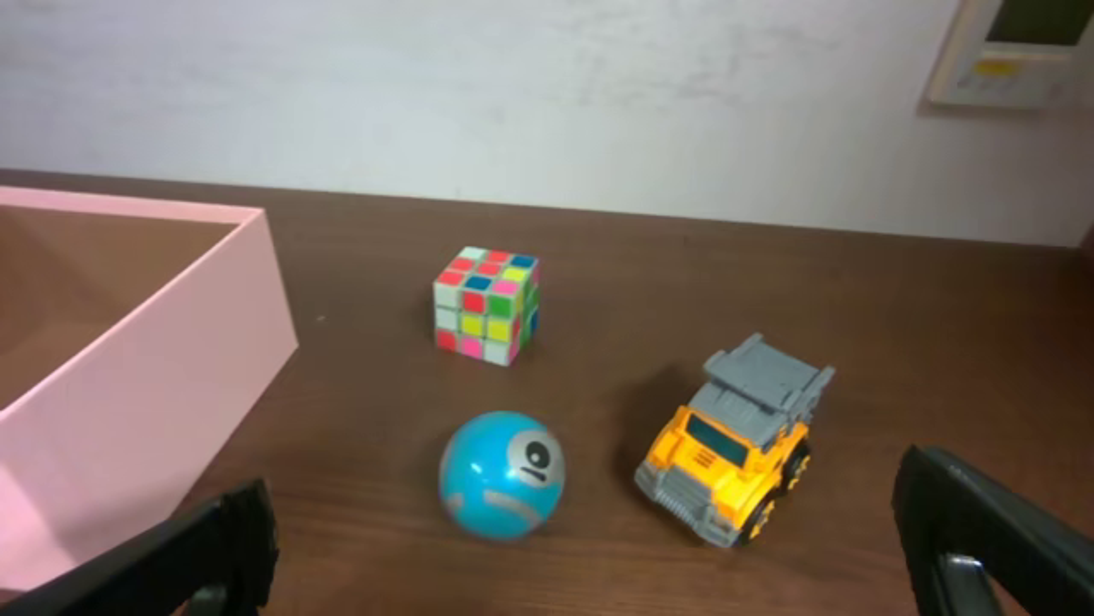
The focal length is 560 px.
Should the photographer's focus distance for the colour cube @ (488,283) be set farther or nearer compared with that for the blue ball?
farther
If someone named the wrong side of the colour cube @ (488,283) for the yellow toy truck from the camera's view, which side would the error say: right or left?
left
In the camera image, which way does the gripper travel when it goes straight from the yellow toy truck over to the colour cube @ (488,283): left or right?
left
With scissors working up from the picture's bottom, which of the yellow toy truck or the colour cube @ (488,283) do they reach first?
the yellow toy truck
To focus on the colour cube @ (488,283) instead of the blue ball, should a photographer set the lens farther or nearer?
farther
